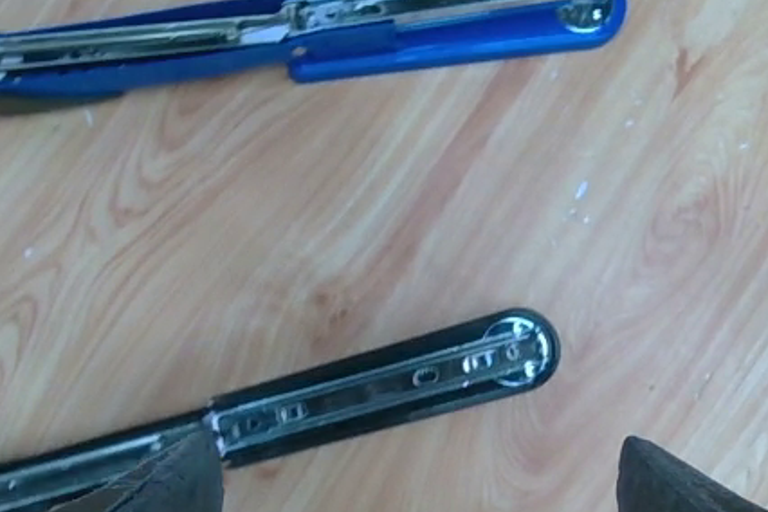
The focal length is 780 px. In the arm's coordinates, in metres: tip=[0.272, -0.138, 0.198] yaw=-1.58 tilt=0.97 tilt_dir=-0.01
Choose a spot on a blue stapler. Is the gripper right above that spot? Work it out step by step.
Blue stapler: at (536, 8)
Where the gripper would land: (415, 437)
Gap right in the image ≈ 0.050 m
Gap up in the image ≈ 0.184 m
Image right, in the arm's axes = (cos(yaw), sin(yaw)) = (cos(-1.58), sin(-1.58)) = (-0.009, -1.000)
Image up, in the arm's axes = (-sin(yaw), cos(yaw)) = (1.000, -0.009)
Move = gap right * image right + gap up * image up = 0.050 * (-0.009, -1.000) + 0.184 * (1.000, -0.009) = (0.184, -0.052) m
Target = tip + move = (0.272, -0.138) + (0.184, -0.052) = (0.456, -0.190) m
Distance to move = sqrt(0.184^2 + (-0.052)^2) = 0.191 m
Lined up (within 0.02 m)? 0.191 >= 0.02, so no
